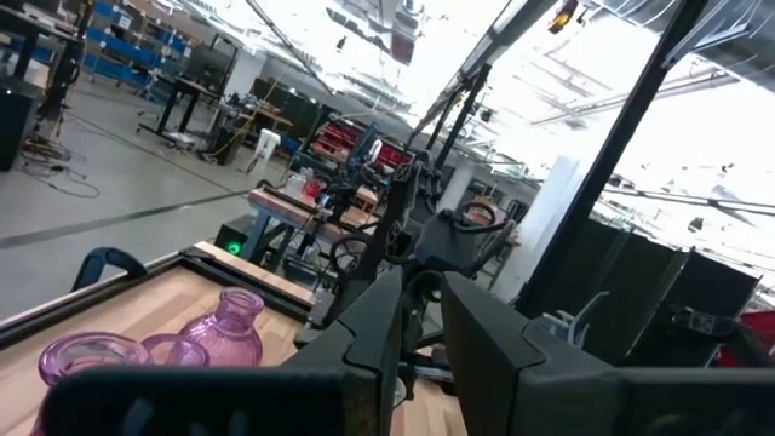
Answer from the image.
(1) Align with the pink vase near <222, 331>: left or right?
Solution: left
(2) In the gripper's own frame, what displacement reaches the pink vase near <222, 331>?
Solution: 12.3 cm to the left, then 10.3 cm down, then 12.4 cm forward.
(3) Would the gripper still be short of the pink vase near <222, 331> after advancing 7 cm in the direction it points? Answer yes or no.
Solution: Yes.
